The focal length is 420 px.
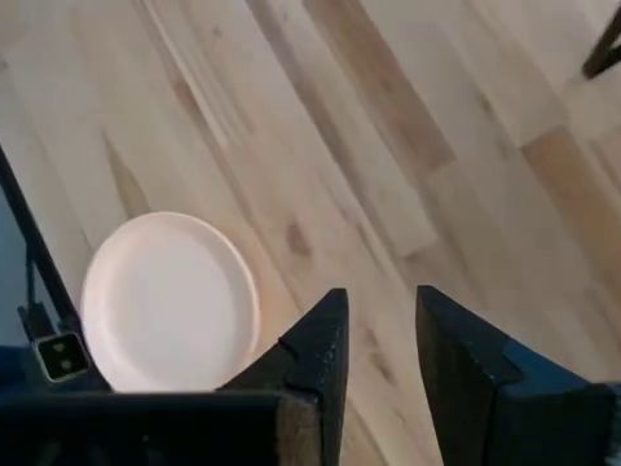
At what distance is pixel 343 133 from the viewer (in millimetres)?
364

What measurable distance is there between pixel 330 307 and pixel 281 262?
0.963 feet

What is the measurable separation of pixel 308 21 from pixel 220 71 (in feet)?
0.31

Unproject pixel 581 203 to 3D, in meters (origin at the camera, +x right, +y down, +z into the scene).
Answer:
(0.207, -0.022, 0.303)

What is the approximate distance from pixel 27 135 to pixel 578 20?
21.45 inches

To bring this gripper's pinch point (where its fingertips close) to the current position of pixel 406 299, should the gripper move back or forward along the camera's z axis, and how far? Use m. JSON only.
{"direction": "forward", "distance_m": 0.239}

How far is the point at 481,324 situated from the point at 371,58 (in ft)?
1.06

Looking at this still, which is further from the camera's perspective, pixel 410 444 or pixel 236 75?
pixel 236 75

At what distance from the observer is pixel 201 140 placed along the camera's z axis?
40.9 cm

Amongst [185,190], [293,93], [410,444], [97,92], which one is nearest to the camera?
[410,444]

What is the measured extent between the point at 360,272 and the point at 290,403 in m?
0.33

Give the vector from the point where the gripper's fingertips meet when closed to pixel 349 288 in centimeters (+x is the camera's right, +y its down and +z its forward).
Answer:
(1.6, 2.9, 25.4)

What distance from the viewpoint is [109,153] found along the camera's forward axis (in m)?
0.44

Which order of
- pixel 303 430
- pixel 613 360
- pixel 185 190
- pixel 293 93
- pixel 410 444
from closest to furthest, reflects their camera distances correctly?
pixel 303 430, pixel 613 360, pixel 410 444, pixel 293 93, pixel 185 190

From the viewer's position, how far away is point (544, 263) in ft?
1.02

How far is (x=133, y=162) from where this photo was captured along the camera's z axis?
0.43 meters

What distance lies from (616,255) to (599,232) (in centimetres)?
2.1

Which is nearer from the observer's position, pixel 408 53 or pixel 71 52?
pixel 408 53

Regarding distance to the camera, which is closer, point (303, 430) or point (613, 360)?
point (303, 430)

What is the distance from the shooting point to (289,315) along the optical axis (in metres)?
0.38

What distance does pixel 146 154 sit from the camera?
0.43m

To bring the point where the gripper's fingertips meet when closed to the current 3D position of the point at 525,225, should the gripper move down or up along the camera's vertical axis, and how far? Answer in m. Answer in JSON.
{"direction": "up", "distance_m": 0.024}

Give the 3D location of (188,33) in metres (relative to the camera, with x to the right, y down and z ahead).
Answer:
(-0.117, -0.193, 0.414)

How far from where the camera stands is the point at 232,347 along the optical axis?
39.5 cm

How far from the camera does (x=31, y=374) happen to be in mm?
403

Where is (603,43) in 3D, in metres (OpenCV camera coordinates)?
(0.198, -0.128, 0.267)

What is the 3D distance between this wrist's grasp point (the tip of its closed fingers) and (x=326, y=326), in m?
0.03
